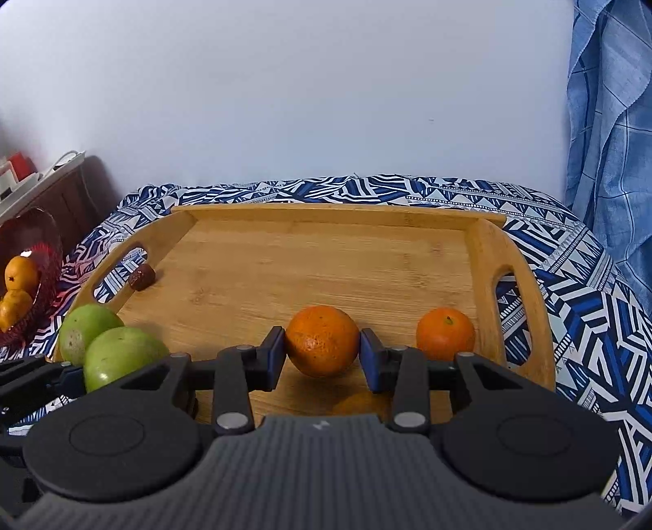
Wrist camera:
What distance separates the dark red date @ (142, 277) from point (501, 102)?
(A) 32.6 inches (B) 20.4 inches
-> B
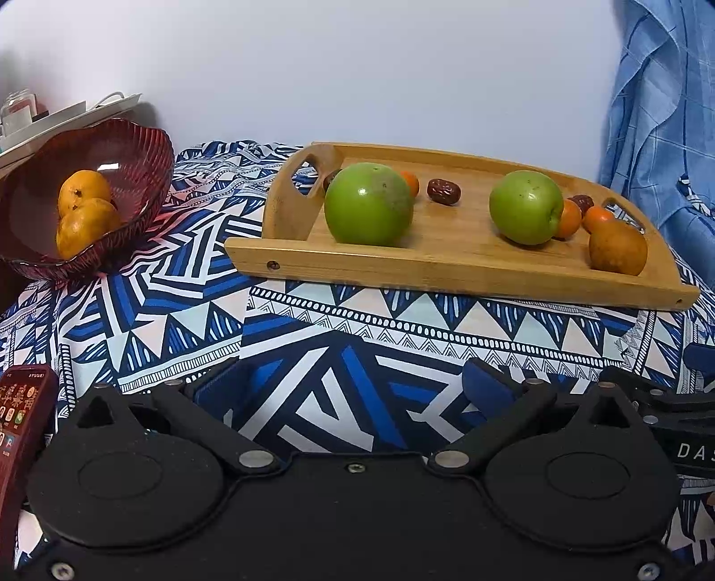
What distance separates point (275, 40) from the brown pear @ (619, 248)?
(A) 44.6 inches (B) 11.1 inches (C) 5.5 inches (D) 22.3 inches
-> D
